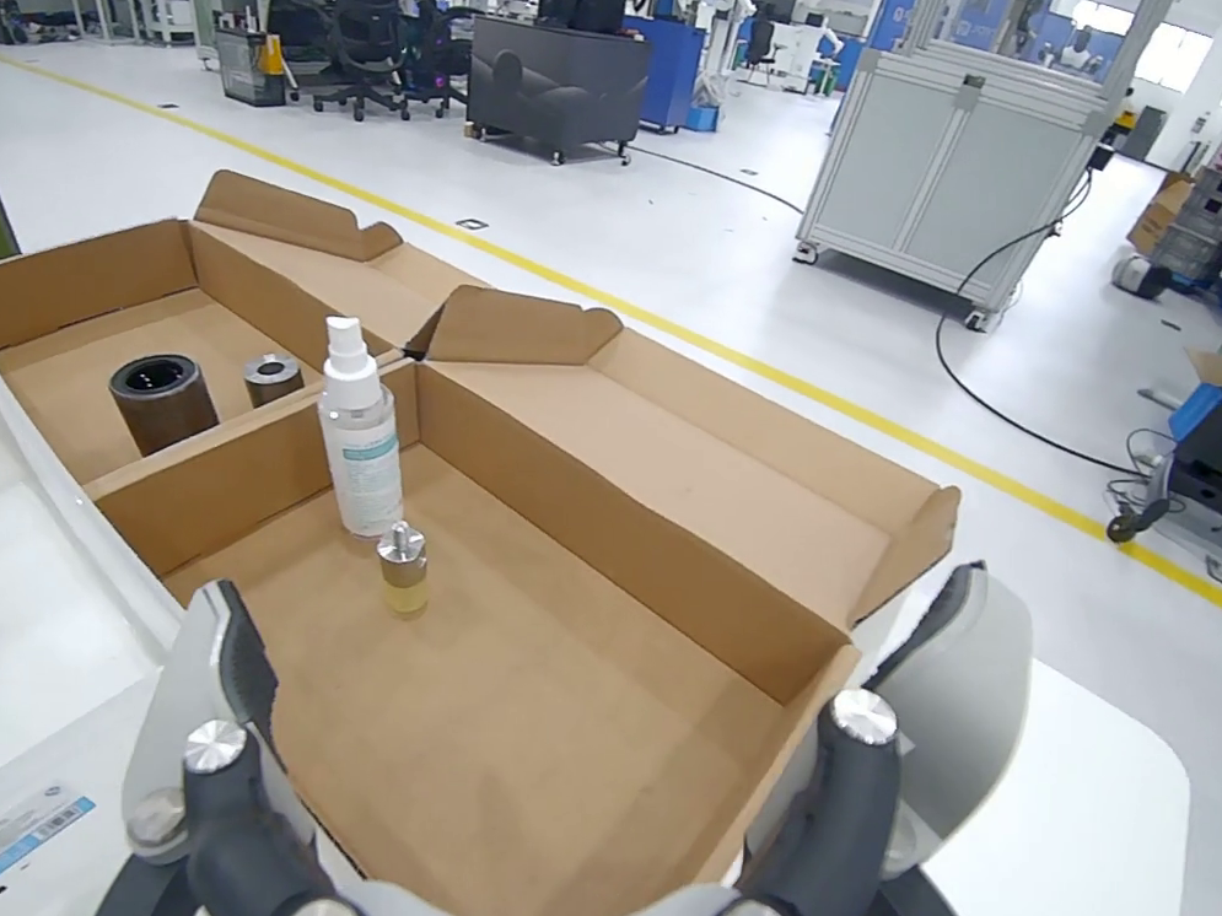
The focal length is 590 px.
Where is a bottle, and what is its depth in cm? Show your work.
Position in the image: (359, 436)
Opposite edges: (321, 431), (396, 423)
Apparent size = √((396 − 321)² + (431 − 423)²) = 75 px
Real size ≈ 3.9 cm
Depth = focal length × real size ÷ apparent size = 590 × 3.9 ÷ 75 = 30.7 cm
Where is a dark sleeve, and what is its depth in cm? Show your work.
Position in the image: (162, 404)
Opposite edges: (122, 416), (204, 380)
Apparent size = √((204 − 122)² + (416 − 380)²) = 90 px
Real size ≈ 5.1 cm
Depth = focal length × real size ÷ apparent size = 590 × 5.1 ÷ 90 = 33.4 cm
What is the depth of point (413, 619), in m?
0.337
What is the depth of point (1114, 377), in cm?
235.6
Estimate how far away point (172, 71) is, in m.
4.048
